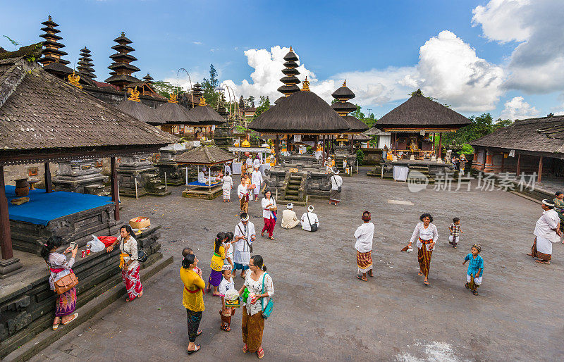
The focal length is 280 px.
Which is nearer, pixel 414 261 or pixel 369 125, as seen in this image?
pixel 414 261

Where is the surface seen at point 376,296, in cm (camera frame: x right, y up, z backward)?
(209, -256, -612)

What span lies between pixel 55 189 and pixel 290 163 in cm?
1221

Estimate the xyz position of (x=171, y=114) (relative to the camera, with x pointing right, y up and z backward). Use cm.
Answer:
(-938, 566, -2347)

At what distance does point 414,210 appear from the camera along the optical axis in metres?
13.2

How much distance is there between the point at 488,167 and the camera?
24.8m

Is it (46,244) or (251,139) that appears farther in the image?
(251,139)

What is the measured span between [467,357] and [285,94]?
2676 centimetres

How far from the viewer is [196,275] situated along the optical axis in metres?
4.22

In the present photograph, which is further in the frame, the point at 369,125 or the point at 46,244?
the point at 369,125

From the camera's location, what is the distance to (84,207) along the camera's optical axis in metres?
6.50

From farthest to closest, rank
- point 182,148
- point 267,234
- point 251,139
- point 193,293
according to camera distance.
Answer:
1. point 251,139
2. point 182,148
3. point 267,234
4. point 193,293

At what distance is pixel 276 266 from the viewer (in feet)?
24.2

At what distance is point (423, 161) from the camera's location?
22.5 metres

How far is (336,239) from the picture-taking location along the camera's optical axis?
9430 mm

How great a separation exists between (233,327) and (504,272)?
7.19 m

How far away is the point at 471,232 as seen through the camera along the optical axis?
34.1ft

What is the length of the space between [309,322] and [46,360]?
427 cm

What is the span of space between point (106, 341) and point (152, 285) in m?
1.76

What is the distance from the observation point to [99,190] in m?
13.0

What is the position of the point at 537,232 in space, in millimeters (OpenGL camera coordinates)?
(7384, -1497, -7977)

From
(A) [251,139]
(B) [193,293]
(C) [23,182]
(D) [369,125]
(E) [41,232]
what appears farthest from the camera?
(D) [369,125]

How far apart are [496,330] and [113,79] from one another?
26302 mm
